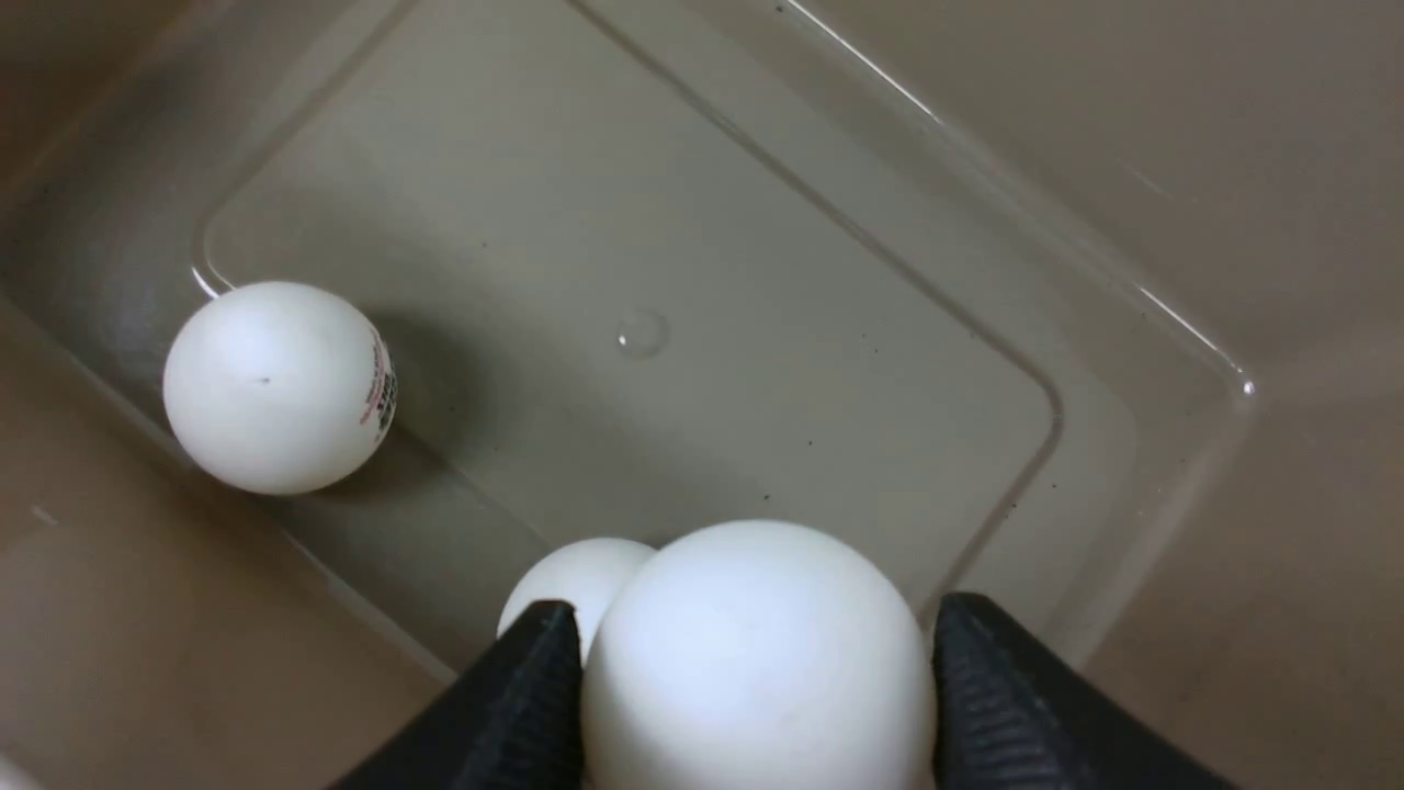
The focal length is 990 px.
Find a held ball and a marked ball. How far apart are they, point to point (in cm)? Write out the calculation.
Held ball: at (758, 659), depth ≈ 9.8 cm
Marked ball: at (274, 383), depth ≈ 17.7 cm
Offset in the image plane ≈ 8.8 cm
Depth offset = 17.7 - 9.8 = 7.9 cm
Straight-line distance = sqrt(offset in the image plane^2 + depth offset^2) = sqrt(8.8^2 + 7.9^2) = 11.8 cm
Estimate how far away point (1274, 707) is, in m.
0.174
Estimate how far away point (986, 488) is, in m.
0.221
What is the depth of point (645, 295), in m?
0.218
